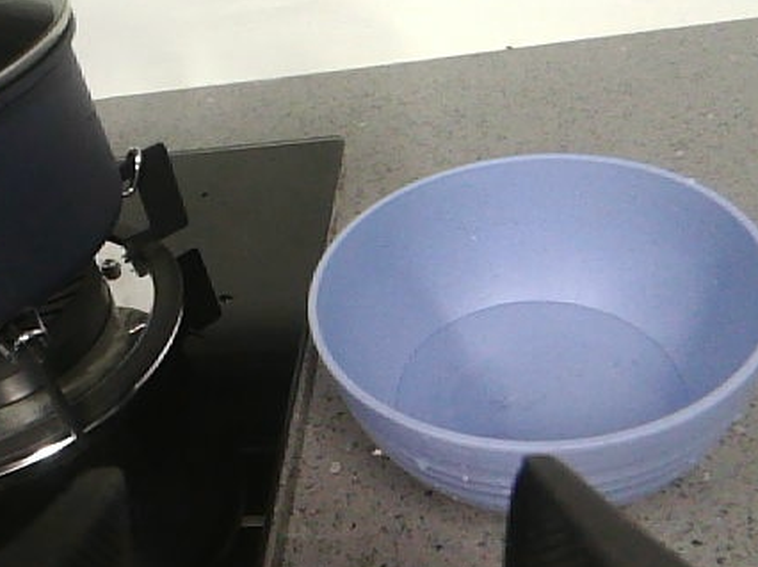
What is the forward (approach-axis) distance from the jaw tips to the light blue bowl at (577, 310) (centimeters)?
23.9 cm

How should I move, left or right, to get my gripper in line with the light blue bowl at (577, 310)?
right

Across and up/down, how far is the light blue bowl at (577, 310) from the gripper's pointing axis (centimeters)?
right: 10.9 cm, then down: 6.6 cm

